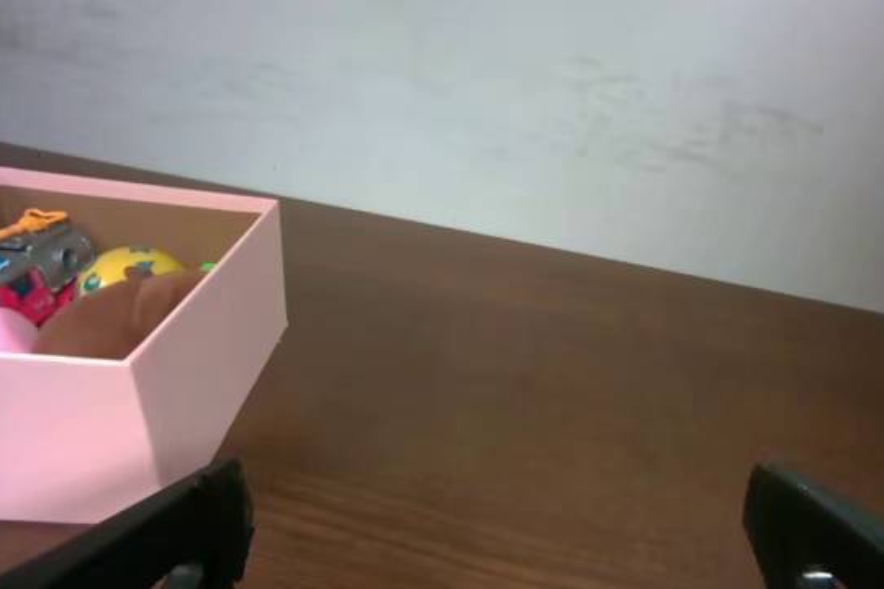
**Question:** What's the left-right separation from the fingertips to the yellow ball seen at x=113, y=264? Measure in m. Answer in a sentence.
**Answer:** For the fingers to line up with the yellow ball seen at x=113, y=264, the hand should shift 0.250 m to the left.

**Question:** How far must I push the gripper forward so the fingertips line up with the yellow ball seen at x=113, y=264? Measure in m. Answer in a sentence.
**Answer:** Projected onto the approach axis, the distance from the fingertips to the yellow ball seen at x=113, y=264 comes to 0.239 m.

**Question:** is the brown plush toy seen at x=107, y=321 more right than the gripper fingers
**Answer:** no

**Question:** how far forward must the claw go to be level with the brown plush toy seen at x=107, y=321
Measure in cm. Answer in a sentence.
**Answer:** The forward offset of the brown plush toy seen at x=107, y=321 from the gripper's fingertips along the tool axis is 17.0 cm.

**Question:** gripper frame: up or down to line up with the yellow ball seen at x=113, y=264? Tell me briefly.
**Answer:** It's down in the gripper's frame.

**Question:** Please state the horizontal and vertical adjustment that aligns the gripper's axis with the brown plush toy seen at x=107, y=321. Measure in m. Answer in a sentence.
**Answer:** The gripper should go 0.208 m to the left and 0.056 m down.

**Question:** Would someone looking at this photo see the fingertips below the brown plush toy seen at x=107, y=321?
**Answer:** Yes.

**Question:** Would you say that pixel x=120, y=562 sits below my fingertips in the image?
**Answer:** Yes.

